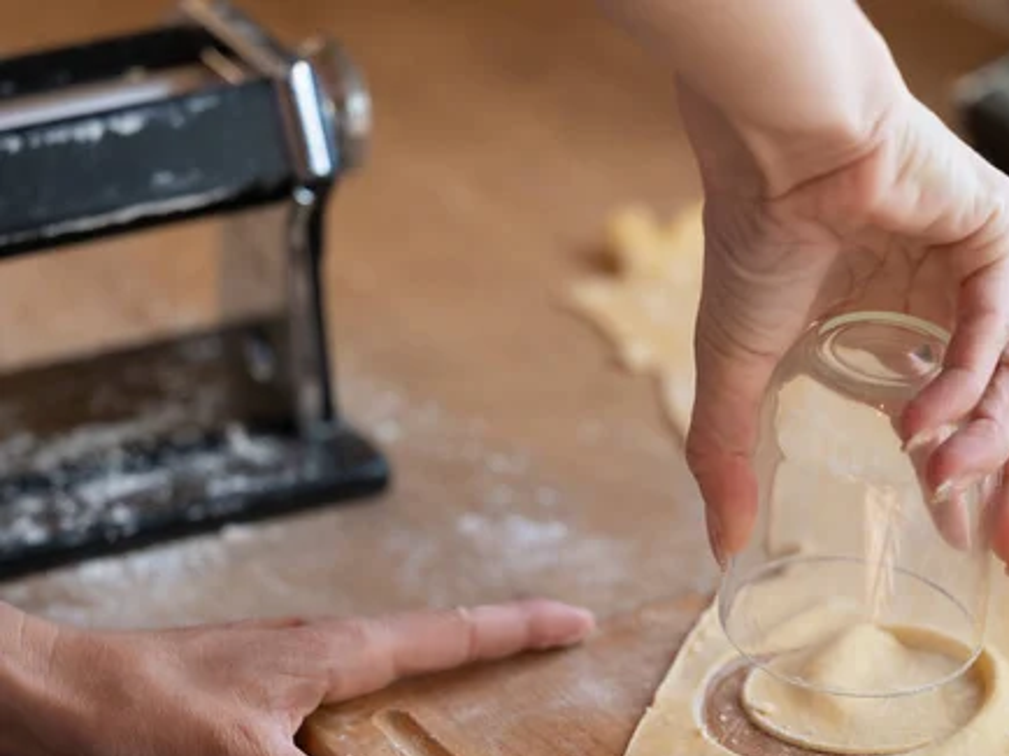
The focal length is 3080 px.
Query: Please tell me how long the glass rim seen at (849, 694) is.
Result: 0.075 m
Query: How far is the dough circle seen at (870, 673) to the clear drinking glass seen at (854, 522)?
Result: 0.044 m
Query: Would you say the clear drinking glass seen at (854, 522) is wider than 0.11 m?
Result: no
